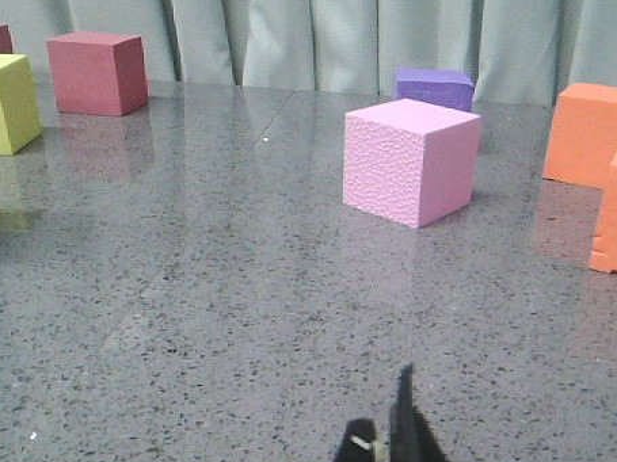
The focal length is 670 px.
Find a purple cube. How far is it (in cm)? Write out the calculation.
Location: (448, 88)
Opposite edges: (396, 78), (472, 93)
Size in pixels = √((472 - 396)² + (93 - 78)²) = 77 px
True size ≈ 5.9 cm
Depth = focal length × true size / size in pixels = 670 × 5.9 / 77 = 51.3 cm
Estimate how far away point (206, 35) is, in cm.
71.1
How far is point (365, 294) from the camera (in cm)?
32.7
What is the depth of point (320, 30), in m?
0.713
